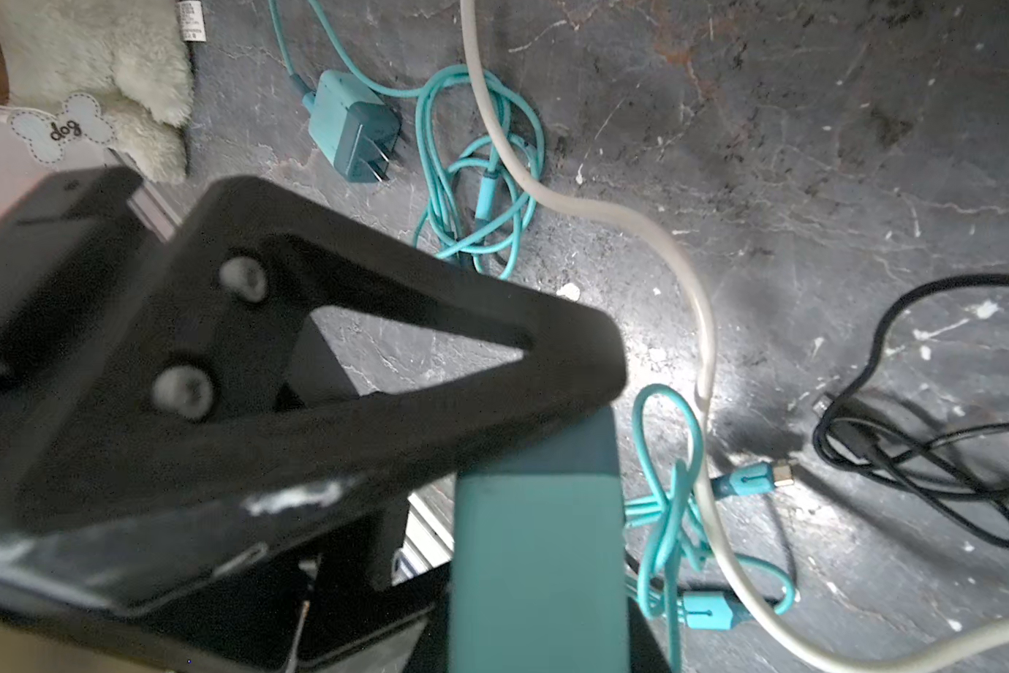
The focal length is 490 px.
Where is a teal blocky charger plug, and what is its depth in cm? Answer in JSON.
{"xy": [538, 581], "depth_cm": 7.6}
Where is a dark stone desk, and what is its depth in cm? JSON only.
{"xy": [935, 124], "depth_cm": 15.3}
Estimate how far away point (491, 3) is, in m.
0.232
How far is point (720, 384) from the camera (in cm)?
21.2
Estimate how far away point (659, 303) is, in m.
0.219
